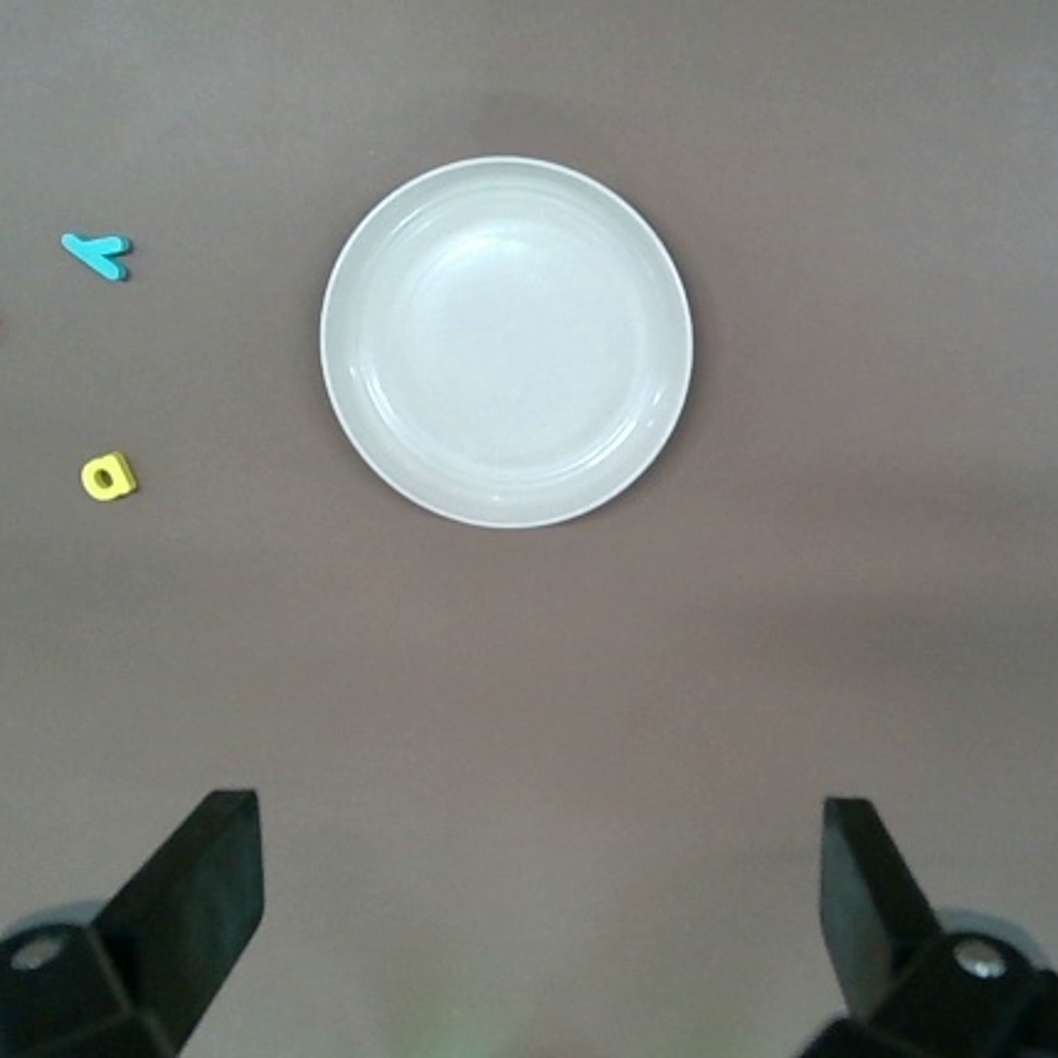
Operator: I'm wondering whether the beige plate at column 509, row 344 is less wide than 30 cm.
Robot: yep
